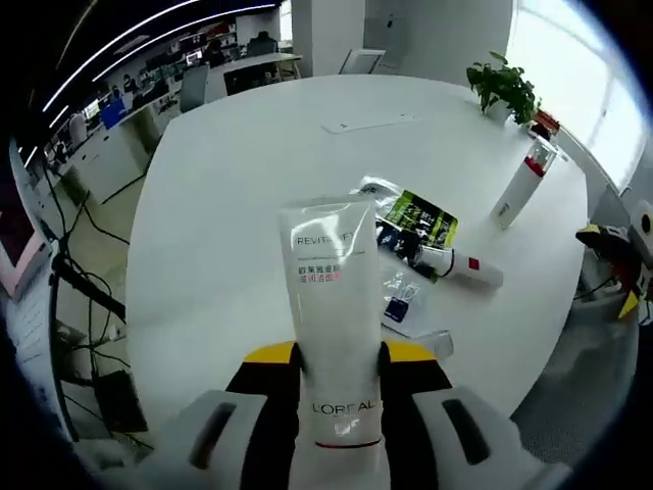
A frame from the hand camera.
Q: Straight-line distance, the surface at 447,117 to the surface at 218,82?
[A] 1.288 meters [B] 2.020 meters
A: B
Q: What depth does the camera see the surface at 218,82 at?
[A] 1.400 meters [B] 4.091 meters [C] 6.992 meters [D] 2.393 meters
A: A
Q: Could you estimate how far the surface at 452,227 is from the camera?
[A] 0.279 meters [B] 0.172 meters
A: A
Q: Which one is less deep in the scene, the surface at 342,247 or the surface at 214,93?
[A] the surface at 342,247 [B] the surface at 214,93
A: A
Q: Measure how far the surface at 214,93 and the surface at 452,227 are from each other.
[A] 2.184 meters [B] 3.076 meters
A: A
Q: Depth comparison between the surface at 184,200 and the surface at 318,407: which is farther?
[A] the surface at 184,200 [B] the surface at 318,407
A: A
Q: Distance, the surface at 184,200 to the surface at 342,247?
[A] 0.167 meters [B] 0.352 meters
A: B
Q: What's the range from the camera to the surface at 447,117?
[A] 0.844 meters [B] 0.542 meters [C] 1.315 meters [D] 2.048 meters
A: B
